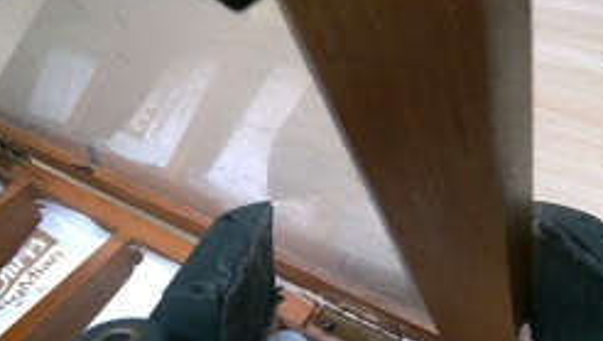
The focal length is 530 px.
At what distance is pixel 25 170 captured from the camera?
0.222 meters

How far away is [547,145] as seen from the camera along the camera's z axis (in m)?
0.240

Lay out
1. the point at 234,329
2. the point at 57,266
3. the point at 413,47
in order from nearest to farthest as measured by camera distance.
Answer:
1. the point at 413,47
2. the point at 234,329
3. the point at 57,266

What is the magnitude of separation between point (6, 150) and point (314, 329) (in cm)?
16.9

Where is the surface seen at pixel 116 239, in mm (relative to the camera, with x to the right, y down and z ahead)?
(-60, 23, 180)

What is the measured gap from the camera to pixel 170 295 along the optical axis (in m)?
0.069

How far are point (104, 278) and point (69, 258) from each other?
1.41 inches

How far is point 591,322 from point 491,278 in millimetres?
16

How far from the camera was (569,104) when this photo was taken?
0.258 m

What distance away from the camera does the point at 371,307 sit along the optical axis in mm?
135

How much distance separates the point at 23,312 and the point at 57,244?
3.2cm

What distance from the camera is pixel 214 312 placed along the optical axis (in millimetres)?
68

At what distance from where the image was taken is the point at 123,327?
0.067 meters

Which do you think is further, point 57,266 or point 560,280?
point 57,266

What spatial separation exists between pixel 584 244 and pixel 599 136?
7.56 inches

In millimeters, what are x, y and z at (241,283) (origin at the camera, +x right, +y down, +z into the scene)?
(-8, 16, 76)

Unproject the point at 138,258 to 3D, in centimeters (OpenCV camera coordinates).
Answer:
(-5.3, 2.9, 17.9)

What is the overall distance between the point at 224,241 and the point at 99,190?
132 mm

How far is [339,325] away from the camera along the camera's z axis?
138mm

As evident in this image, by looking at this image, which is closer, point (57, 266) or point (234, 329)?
point (234, 329)

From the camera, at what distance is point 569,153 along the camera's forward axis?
23.4 centimetres

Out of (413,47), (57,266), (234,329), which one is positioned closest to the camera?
(413,47)
